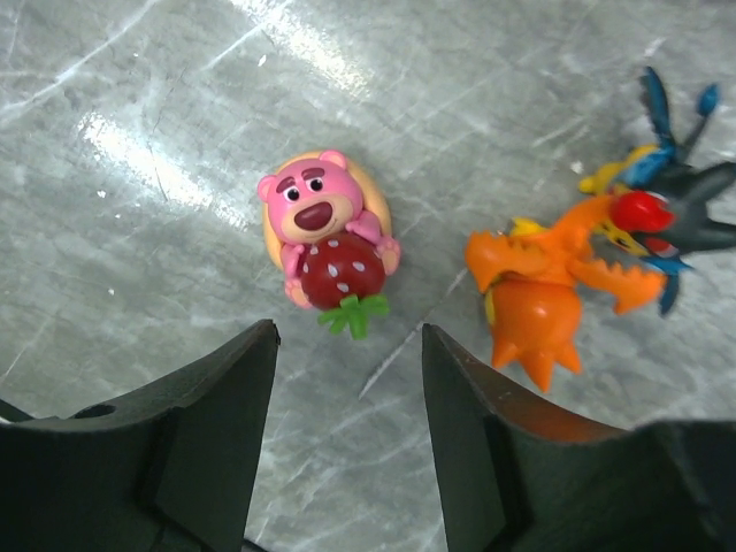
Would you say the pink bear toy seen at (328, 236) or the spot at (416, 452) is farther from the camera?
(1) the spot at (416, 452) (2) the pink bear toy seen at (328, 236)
1
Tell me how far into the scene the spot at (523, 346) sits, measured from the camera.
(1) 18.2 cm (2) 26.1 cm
1
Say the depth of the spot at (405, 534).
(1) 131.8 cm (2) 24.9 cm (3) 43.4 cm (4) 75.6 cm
2
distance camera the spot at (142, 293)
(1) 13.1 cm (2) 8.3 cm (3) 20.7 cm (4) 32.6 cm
3
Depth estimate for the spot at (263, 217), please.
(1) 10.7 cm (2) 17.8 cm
2
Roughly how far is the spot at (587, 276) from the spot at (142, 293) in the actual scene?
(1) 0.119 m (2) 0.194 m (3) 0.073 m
2
